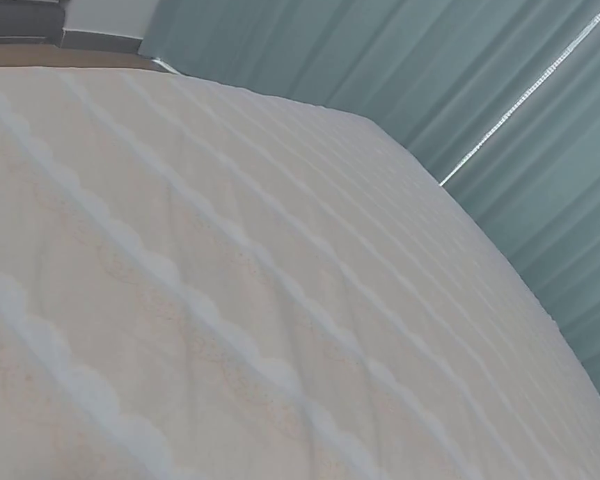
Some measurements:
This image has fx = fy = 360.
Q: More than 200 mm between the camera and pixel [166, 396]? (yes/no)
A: No.
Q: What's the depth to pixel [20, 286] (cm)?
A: 12.6 cm.
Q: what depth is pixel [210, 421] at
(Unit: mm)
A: 134 mm.
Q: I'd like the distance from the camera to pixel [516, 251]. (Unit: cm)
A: 137.3 cm.
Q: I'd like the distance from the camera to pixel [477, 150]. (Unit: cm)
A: 137.9 cm.
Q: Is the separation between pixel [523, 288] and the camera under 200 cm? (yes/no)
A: Yes.
